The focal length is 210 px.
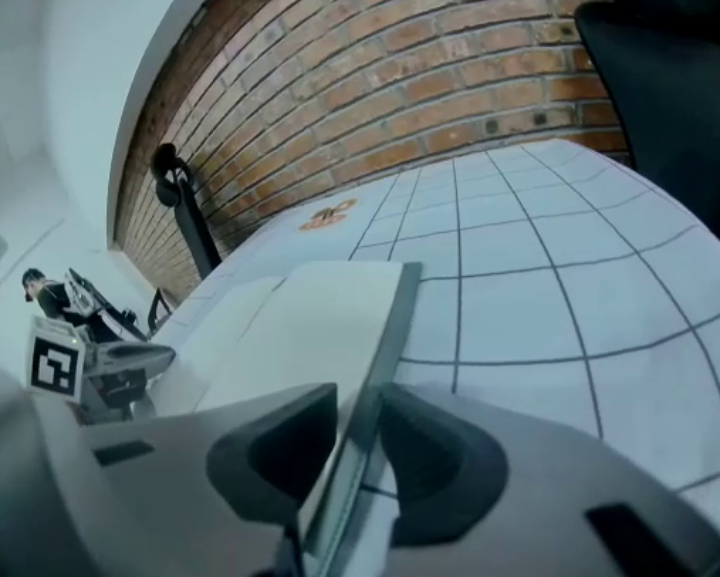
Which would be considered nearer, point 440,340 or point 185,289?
point 440,340

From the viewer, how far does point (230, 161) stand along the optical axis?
1.934 feet

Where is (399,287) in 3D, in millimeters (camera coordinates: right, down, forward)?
(31, 0, 164)

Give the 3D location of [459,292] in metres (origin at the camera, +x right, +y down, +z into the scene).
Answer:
(0.069, 0.003, 0.141)

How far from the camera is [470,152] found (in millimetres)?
395

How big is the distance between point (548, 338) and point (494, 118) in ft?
1.589

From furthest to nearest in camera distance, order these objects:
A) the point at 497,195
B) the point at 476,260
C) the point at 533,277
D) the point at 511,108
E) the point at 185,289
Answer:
1. the point at 185,289
2. the point at 511,108
3. the point at 497,195
4. the point at 476,260
5. the point at 533,277

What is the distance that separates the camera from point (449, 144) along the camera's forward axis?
0.399m

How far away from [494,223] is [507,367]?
14.0 cm

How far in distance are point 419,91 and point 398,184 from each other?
221 millimetres

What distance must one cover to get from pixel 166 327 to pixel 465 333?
1.800 feet

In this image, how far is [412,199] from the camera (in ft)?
0.963

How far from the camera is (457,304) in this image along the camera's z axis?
0.134 meters

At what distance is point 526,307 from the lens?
108mm

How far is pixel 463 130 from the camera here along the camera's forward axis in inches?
14.46

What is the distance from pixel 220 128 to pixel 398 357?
82.2 centimetres

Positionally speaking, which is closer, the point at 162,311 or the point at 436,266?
the point at 436,266

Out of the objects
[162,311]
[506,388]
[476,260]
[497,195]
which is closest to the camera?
[506,388]

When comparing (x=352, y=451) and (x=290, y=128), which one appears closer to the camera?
(x=352, y=451)

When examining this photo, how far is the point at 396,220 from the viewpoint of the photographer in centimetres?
26.3

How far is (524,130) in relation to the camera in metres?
0.317

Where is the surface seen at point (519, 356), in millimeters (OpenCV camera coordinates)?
(81, 35, 93)

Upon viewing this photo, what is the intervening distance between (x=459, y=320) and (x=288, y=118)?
2.036ft
